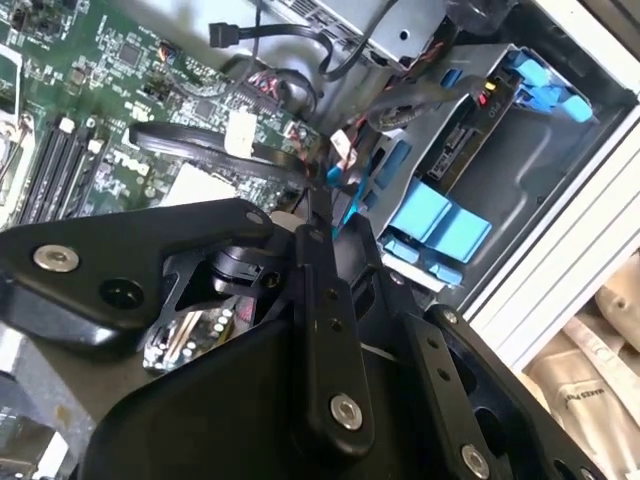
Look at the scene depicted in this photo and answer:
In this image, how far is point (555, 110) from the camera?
8.44 inches

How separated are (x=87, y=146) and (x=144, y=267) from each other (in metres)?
0.244

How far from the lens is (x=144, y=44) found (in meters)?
0.268

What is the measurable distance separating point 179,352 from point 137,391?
1.079ft

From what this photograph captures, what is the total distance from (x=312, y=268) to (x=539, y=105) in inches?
7.55

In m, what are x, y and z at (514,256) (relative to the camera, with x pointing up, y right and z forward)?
(-0.009, 0.104, 0.210)

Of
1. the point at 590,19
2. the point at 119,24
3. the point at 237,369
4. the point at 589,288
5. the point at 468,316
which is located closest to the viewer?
the point at 237,369

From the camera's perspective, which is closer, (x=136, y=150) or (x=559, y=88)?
(x=559, y=88)

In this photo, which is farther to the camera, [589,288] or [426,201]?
[589,288]

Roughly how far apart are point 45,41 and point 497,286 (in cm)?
32.2

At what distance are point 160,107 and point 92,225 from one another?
0.239 m

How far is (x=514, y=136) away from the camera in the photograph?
253 millimetres

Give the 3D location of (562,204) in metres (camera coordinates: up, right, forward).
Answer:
(0.018, 0.125, 0.201)

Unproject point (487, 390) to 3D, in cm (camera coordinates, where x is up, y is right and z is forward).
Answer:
(-3.6, 4.1, 9.4)

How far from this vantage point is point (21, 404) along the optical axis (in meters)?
0.074

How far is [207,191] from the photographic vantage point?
30.9 centimetres

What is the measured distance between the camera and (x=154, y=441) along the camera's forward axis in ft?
0.176

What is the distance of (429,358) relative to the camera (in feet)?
0.274

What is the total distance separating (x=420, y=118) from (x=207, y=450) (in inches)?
8.15

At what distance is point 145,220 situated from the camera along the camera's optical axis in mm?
87

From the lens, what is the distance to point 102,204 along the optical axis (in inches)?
12.10

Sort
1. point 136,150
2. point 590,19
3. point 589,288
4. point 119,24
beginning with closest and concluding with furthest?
point 590,19 < point 119,24 < point 136,150 < point 589,288
